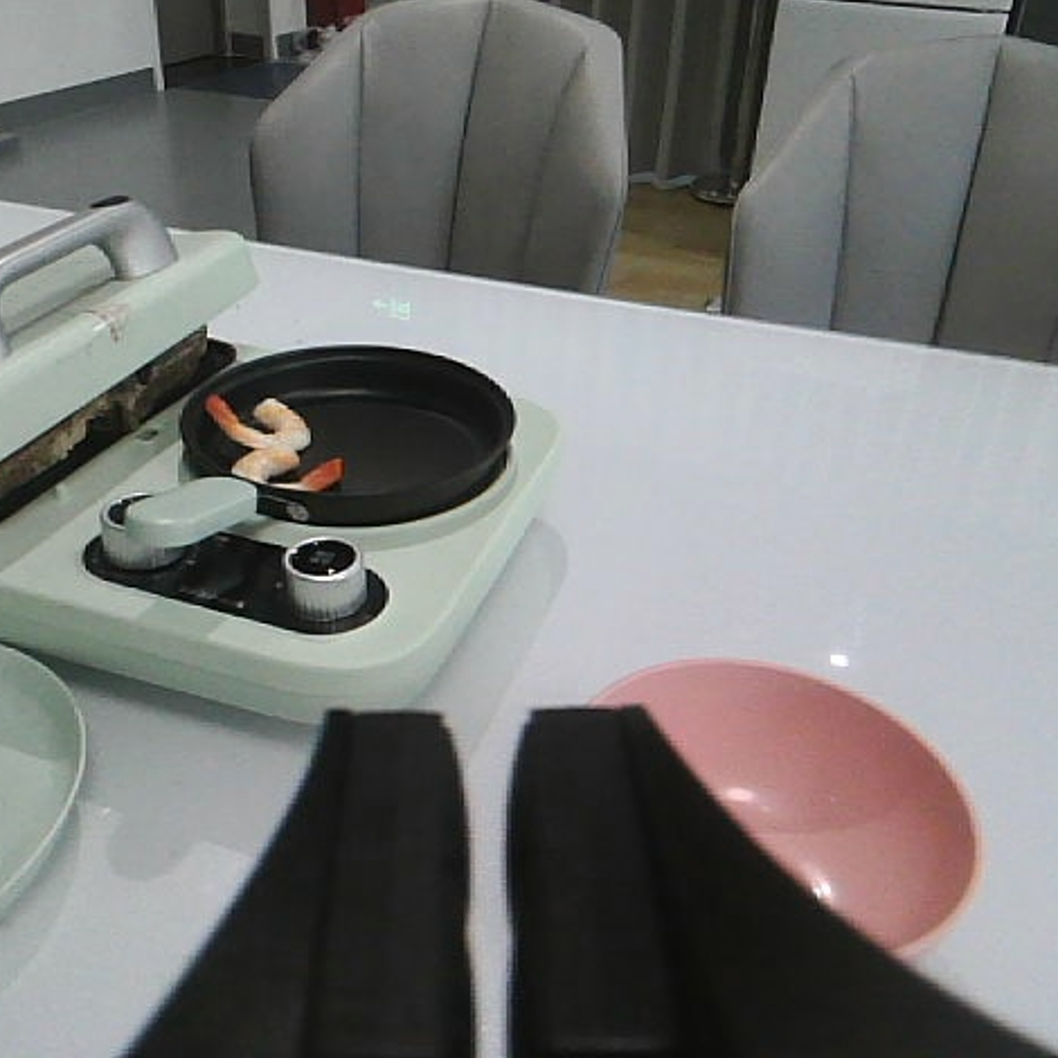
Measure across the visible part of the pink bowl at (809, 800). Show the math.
True span ~ 12.4 cm
Opposite edges: (688, 659), (965, 899)
Span in pixels = sqrt((965 - 688)**2 + (899 - 659)**2) = 367 px
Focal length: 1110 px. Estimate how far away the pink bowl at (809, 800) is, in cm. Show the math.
Depth = focal length * true span / span in pixels = 1110 * 12.4 / 367 = 37.5 cm
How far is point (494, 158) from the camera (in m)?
1.369
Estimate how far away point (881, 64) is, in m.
1.204
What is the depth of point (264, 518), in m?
0.495
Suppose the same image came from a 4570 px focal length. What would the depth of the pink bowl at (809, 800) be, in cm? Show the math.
Depth = focal length * true span / span in pixels = 4570 * 12.4 / 367 = 154.4 cm
